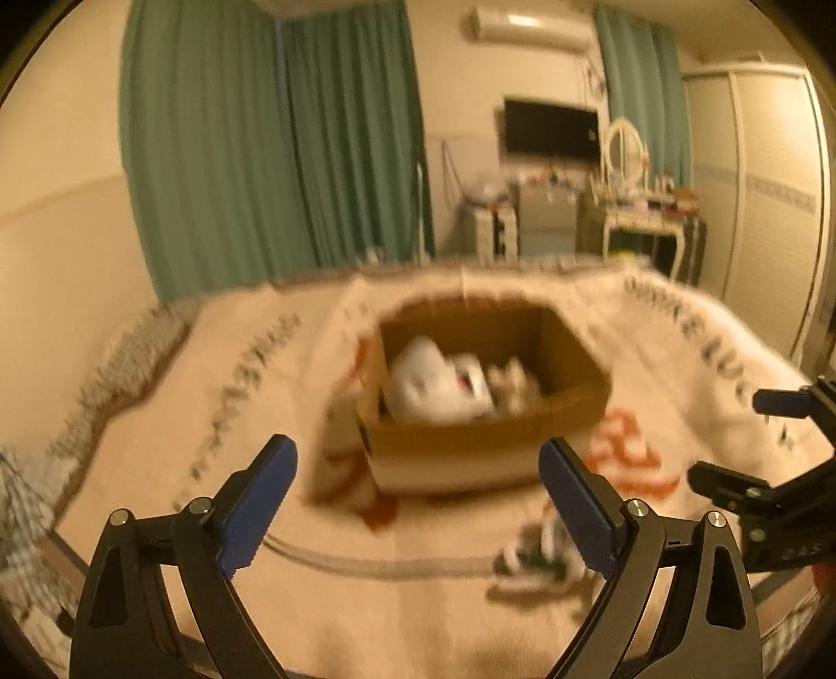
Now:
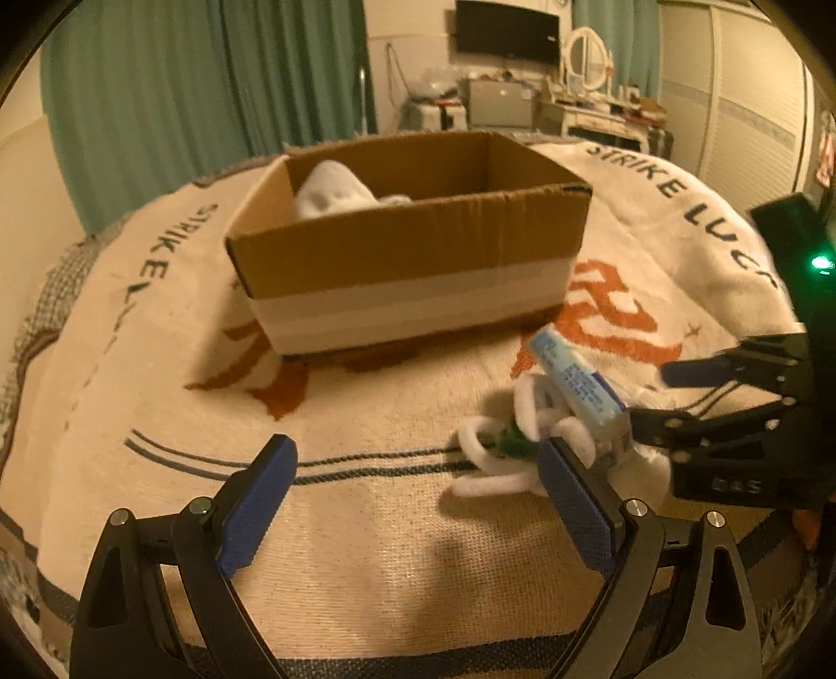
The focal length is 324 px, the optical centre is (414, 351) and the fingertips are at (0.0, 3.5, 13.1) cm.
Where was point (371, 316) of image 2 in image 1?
[454, 476]
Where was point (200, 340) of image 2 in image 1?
[304, 460]
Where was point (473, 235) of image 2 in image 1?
[527, 433]
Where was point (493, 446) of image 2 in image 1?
[525, 560]
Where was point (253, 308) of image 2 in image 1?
[368, 459]
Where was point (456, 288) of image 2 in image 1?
[512, 461]
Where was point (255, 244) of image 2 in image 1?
[385, 435]
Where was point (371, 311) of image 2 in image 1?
[454, 474]
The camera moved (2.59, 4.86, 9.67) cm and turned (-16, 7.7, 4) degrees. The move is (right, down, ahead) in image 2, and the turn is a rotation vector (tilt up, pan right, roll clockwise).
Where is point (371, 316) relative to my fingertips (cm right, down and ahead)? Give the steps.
In image 1: (454, 476)
Lens distortion: too large to triangulate
Depth by eye ≈ 18.7 cm
Right of the camera = (x − centre x) × depth / focal length = (371 − 414) × 18.7 / 324 = -2.5 cm
Down from the camera = (y − centre y) × depth / focal length = (316 − 351) × 18.7 / 324 = -2.0 cm
Offset = (right, down, depth) − fingertips = (-2.5, -2.0, 18.7) − (0.0, 3.5, 13.1) = (-2.5, -5.5, 5.6) cm
Between the fingers? no
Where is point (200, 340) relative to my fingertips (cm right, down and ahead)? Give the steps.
In image 1: (304, 460)
Lens distortion: too large to triangulate
Depth by eye ≈ 24.3 cm
Right of the camera ≈ -19.2 cm
Down from the camera ≈ -1.0 cm
Offset = (right, down, depth) − fingertips = (-19.2, -1.0, 24.3) − (0.0, 3.5, 13.1) = (-19.2, -4.5, 11.2) cm
Between the fingers? no
